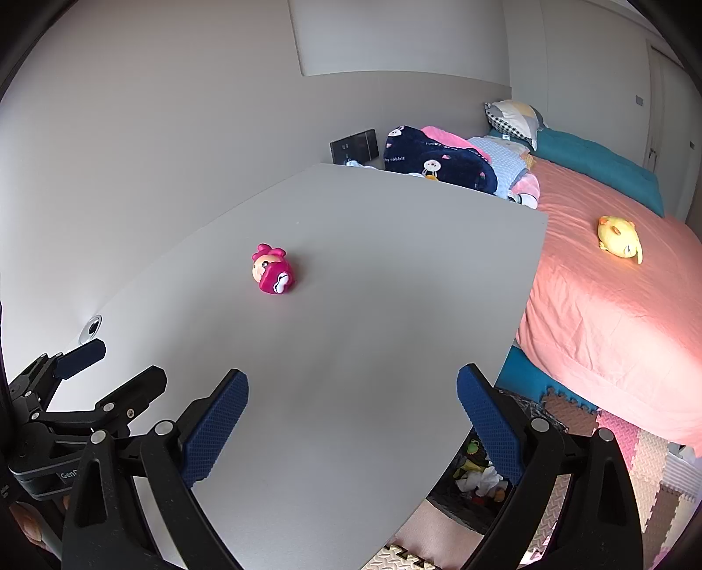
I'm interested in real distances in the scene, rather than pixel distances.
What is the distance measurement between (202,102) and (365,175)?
0.33m

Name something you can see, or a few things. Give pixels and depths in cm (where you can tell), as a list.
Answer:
- yellow plush toy [619,239]
- dark bin [478,478]: 60.7 cm
- pink sheet [614,316]

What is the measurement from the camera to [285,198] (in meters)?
0.44

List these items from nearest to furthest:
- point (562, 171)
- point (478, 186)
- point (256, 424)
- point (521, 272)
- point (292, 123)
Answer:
point (256, 424) < point (521, 272) < point (292, 123) < point (478, 186) < point (562, 171)

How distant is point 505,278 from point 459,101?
1218mm

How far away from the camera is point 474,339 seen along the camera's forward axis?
200mm

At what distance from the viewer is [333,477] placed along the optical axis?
0.467ft

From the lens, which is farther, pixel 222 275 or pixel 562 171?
pixel 562 171

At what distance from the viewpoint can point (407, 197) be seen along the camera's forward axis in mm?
379

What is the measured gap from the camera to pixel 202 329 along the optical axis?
0.25 metres

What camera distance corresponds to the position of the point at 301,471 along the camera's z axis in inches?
5.76

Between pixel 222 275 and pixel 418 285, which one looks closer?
pixel 418 285

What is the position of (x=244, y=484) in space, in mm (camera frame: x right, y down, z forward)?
(-72, 127, 140)

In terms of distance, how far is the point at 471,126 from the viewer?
1.17 metres

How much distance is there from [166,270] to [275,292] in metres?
0.24

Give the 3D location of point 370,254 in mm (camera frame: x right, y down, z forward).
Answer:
(20, -47, 292)

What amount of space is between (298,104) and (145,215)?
37.1 cm

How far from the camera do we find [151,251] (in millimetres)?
364
